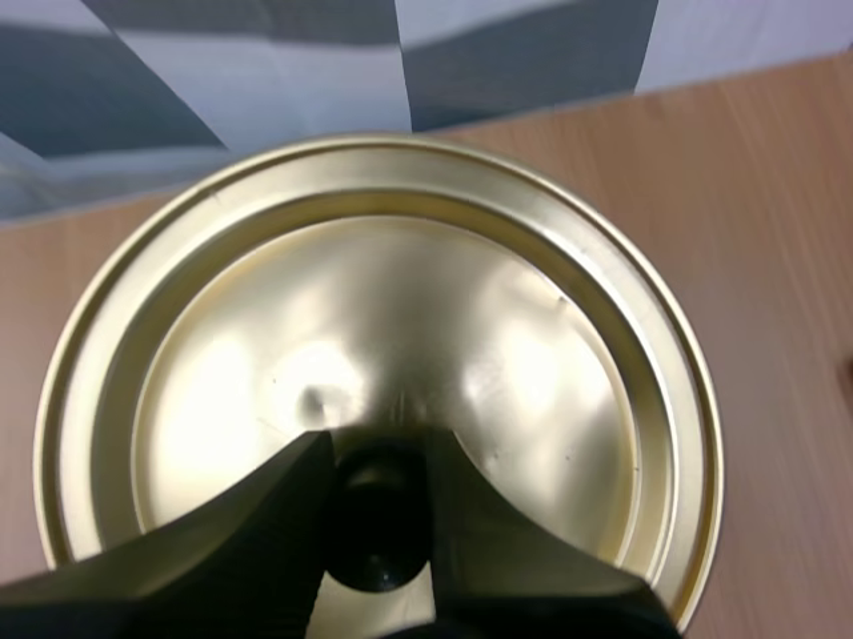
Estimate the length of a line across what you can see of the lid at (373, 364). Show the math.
Real size ≈ 16.5 cm
Edge pixels: (65, 333), (713, 399)
Size in pixels = sqrt((713 - 65)^2 + (399 - 333)^2) = 651 px
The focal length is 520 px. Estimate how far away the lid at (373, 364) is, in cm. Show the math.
Depth = focal length * real size / size in pixels = 520 * 16.5 / 651 = 13.2 cm
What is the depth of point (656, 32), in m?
0.324
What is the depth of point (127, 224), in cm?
35.7
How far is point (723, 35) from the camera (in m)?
0.336
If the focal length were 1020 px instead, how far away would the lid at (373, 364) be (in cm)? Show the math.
Depth = focal length * real size / size in pixels = 1020 * 16.5 / 651 = 25.9 cm
